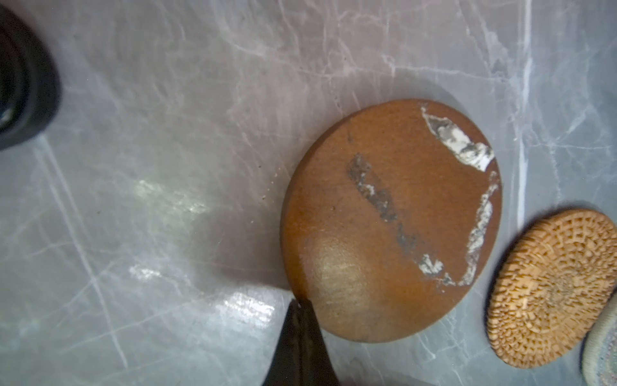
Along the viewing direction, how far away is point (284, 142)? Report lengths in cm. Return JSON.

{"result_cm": 9.0}

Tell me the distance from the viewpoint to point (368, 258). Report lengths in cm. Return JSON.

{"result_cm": 9.8}

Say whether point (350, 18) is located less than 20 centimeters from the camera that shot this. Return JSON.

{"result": true}

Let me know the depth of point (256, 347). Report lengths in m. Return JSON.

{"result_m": 0.108}

